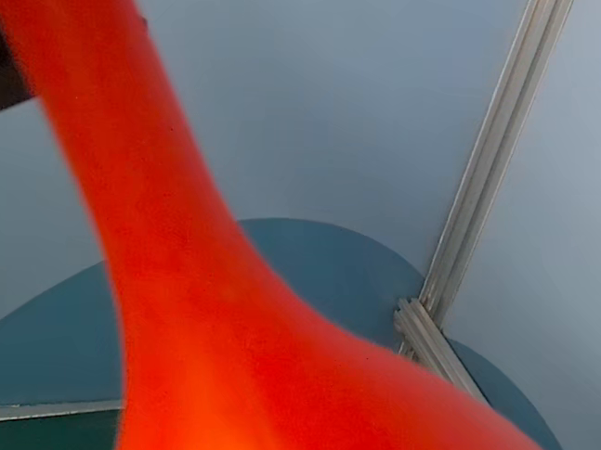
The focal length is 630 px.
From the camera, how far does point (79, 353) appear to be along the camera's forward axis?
0.750m

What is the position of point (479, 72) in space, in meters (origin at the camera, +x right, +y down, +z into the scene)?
(0.213, -0.165, 0.717)

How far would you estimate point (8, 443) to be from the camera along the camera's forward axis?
65.4 cm

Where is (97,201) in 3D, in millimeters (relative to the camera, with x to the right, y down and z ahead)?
(-16, -2, 54)

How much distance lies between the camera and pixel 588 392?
60.5 cm

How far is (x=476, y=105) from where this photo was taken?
73.5 centimetres

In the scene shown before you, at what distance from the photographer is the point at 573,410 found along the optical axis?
0.624m

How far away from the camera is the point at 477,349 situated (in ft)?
2.575

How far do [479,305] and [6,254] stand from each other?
0.535 metres

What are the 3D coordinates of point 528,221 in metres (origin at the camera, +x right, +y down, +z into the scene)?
(0.272, -0.005, 0.708)

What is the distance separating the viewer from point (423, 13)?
663mm

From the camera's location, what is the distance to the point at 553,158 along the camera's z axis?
0.678 m

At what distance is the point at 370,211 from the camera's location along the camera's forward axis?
769 mm
